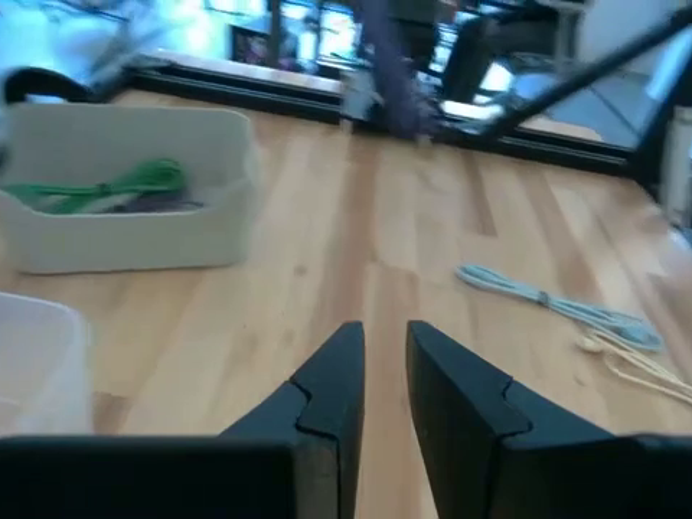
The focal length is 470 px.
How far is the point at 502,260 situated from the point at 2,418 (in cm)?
40.5

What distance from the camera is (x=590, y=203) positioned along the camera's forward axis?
573 mm

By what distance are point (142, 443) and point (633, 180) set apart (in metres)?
0.751

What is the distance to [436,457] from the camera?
0.274 feet

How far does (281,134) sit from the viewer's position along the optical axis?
1.963ft

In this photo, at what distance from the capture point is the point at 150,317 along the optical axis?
1.090ft

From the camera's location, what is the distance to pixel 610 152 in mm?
669

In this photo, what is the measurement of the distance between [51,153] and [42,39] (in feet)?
12.027

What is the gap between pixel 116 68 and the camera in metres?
0.641

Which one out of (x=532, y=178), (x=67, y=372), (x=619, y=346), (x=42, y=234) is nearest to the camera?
(x=67, y=372)

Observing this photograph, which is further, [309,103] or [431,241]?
[309,103]

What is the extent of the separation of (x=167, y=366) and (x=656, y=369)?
0.362 m

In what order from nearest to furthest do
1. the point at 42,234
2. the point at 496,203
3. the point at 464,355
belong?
the point at 464,355
the point at 42,234
the point at 496,203

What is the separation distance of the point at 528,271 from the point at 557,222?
11.6cm

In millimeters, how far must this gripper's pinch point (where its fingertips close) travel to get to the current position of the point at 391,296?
280

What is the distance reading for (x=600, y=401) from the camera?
33.2 centimetres

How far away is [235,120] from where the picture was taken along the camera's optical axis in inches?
16.88

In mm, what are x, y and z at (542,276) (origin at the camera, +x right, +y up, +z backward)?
(186, -16, -441)

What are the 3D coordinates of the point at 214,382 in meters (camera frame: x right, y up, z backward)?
(-0.085, -0.079, -0.298)

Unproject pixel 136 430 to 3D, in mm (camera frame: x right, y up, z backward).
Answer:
(-120, -98, -265)

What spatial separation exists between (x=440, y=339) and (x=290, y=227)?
0.360 m

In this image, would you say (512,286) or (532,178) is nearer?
(512,286)

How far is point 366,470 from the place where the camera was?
267 mm

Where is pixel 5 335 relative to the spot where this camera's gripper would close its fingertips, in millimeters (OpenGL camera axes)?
(-181, -18, -122)

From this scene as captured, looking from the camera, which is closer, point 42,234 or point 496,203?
point 42,234

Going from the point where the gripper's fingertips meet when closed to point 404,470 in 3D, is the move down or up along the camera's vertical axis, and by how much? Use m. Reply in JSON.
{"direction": "down", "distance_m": 0.103}

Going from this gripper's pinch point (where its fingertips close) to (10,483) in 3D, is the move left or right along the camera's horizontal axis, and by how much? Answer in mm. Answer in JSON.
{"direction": "left", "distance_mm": 36}
